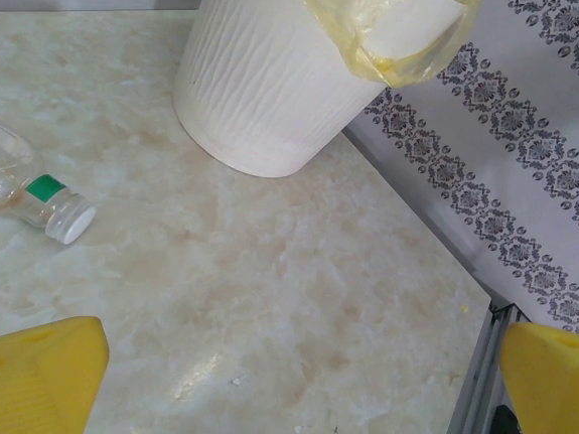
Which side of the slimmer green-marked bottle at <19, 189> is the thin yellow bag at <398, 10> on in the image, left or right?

Right

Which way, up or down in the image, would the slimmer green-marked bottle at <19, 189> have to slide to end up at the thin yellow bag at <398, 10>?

Up

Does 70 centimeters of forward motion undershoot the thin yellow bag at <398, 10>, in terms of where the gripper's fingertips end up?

No

